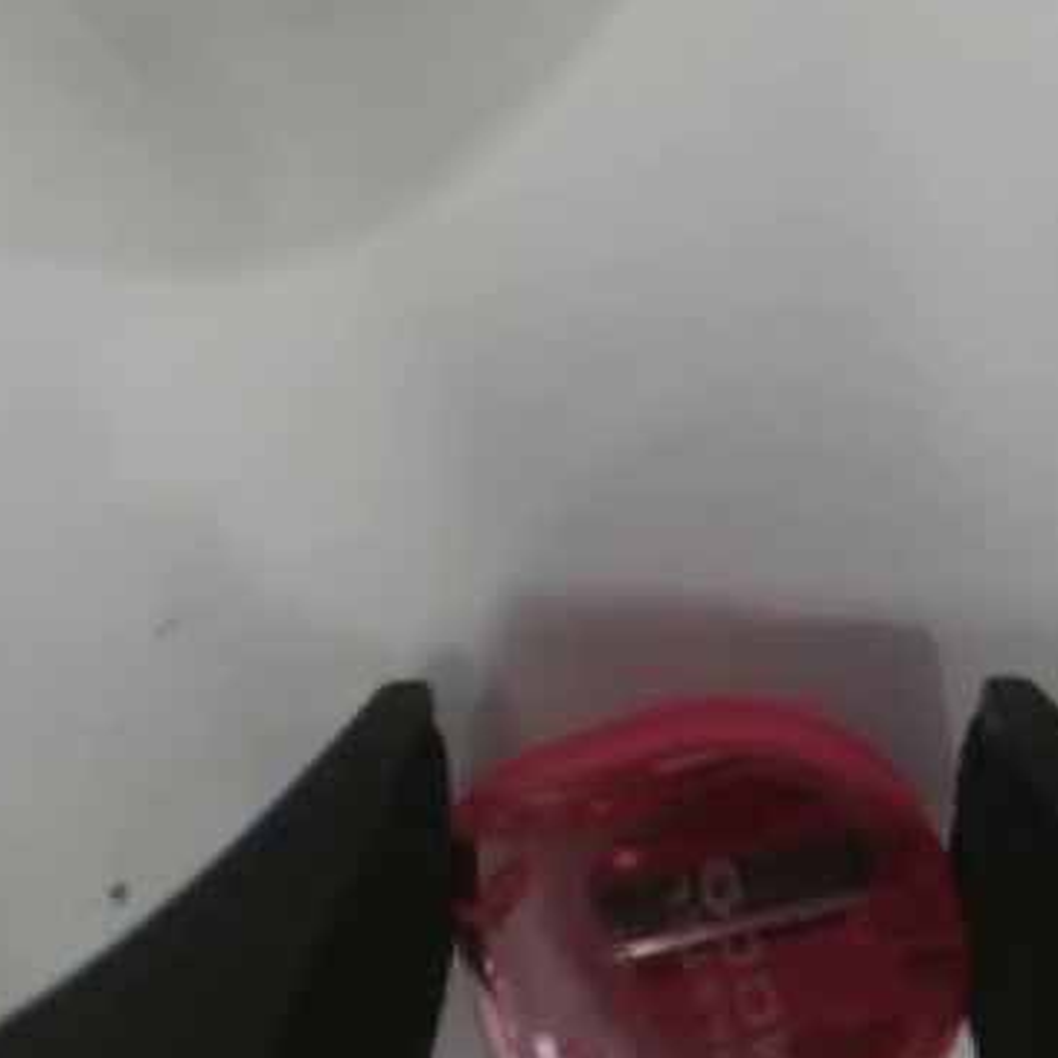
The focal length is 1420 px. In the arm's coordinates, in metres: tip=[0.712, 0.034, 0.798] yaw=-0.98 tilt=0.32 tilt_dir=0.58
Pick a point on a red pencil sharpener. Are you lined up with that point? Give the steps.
Red pencil sharpener: at (722, 919)
Going straight down, the gripper lands at: (698, 723)
Gap right in the image ≈ 0.002 m
Gap up in the image ≈ -0.010 m
Image right, in the arm's axes = (cos(yaw), sin(yaw)) = (cos(-0.98), sin(-0.98)) = (0.557, -0.830)
Image up, in the arm's axes = (-sin(yaw), cos(yaw)) = (0.830, 0.557)
Move = gap right × image right + gap up × image up = 0.002 × (0.557, -0.830) + (-0.010) × (0.830, 0.557) = (-0.007, -0.007) m
Goal = tip + move = (0.712, 0.034) + (-0.007, -0.007) = (0.705, 0.027) m
Length of the move = √((-0.007)² + (-0.007)²) = 0.010 m
Lined up (within 0.02 m)? 0.010 < 0.02, so yes
